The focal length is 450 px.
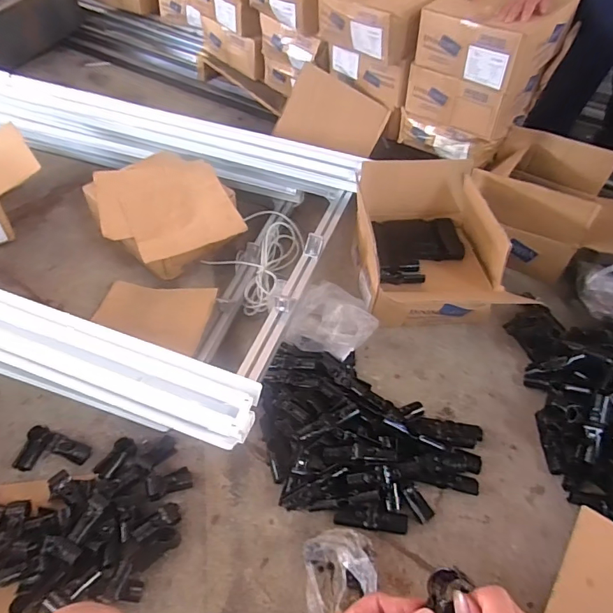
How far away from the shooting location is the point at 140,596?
2.361ft

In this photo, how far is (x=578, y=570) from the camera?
2.158 ft

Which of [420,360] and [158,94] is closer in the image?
[420,360]

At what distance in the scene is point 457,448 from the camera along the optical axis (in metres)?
0.895

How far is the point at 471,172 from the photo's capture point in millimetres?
1178

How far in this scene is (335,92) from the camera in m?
1.404

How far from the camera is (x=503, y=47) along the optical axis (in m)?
1.084

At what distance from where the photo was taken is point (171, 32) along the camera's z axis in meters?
2.196

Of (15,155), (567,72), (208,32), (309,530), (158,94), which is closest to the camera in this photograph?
(309,530)

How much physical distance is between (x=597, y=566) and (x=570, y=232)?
2.565 feet

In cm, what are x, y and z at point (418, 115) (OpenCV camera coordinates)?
(33.2, -56.4, 133.2)

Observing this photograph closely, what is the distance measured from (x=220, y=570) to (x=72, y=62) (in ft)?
7.604

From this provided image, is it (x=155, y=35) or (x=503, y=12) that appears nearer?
(x=503, y=12)

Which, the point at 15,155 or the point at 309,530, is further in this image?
the point at 15,155

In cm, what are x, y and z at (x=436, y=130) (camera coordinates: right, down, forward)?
(37.8, -51.3, 131.4)

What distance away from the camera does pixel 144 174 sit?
1.234m

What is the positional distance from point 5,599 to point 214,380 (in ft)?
1.476

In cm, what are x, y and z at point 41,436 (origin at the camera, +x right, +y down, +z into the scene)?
(-50.2, 24.6, 85.5)

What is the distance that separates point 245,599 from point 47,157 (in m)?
1.374

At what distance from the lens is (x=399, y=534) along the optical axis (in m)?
0.783

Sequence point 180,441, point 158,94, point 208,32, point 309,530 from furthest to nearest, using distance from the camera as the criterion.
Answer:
point 158,94
point 208,32
point 180,441
point 309,530

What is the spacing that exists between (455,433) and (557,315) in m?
0.481

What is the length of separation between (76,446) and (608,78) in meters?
1.912
